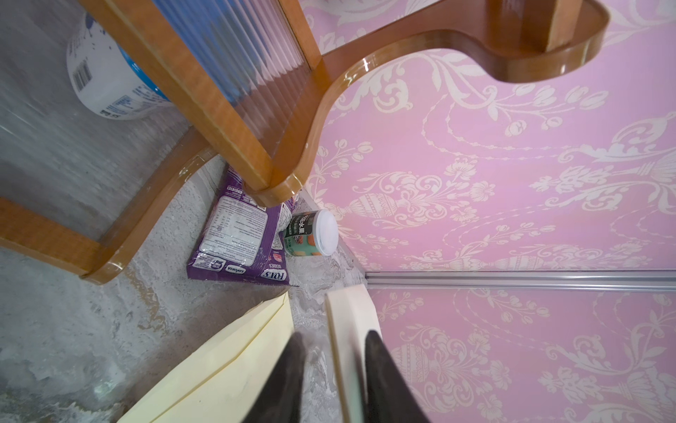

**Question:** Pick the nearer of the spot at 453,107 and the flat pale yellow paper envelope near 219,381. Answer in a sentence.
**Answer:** The nearer to the camera, of the spot at 453,107 and the flat pale yellow paper envelope near 219,381, is the flat pale yellow paper envelope near 219,381.

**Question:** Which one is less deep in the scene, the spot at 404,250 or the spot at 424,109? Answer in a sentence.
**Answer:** Comparing how far the spot at 404,250 and the spot at 424,109 are from the camera, the nearer is the spot at 424,109.

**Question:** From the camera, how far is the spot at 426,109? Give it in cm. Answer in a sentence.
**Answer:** The depth at the spot at 426,109 is 31.8 cm.

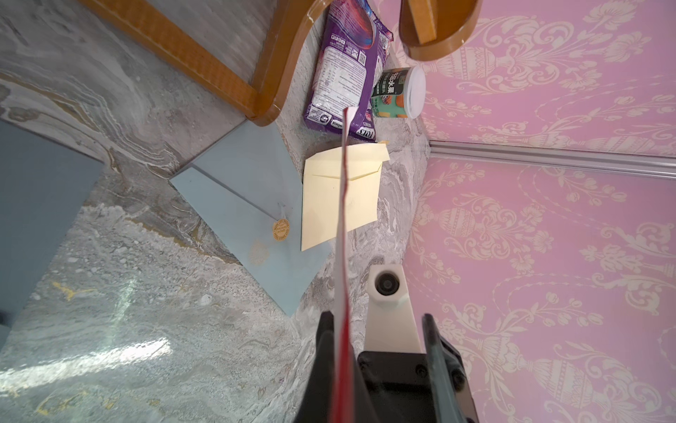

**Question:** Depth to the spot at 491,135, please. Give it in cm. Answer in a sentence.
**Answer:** In this image, the depth of the spot at 491,135 is roughly 62.6 cm.

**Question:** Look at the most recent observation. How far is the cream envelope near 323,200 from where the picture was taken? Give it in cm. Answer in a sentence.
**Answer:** Looking through the camera, the cream envelope near 323,200 is about 33.2 cm away.

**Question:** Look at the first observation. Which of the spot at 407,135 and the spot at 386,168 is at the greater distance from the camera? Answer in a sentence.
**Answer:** Between the spot at 407,135 and the spot at 386,168, the one lying at greater depth is the spot at 386,168.

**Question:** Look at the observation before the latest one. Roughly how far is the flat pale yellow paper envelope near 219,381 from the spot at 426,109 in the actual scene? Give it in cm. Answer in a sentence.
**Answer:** The spot at 426,109 lies at a distance from the flat pale yellow paper envelope near 219,381 of about 39.1 cm.

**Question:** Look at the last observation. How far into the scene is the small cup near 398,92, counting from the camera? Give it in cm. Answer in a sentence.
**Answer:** The photo places the small cup near 398,92 at a depth of 34.5 cm.

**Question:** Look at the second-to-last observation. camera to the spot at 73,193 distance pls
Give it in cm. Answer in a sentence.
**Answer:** The depth of the spot at 73,193 is 16.9 cm.

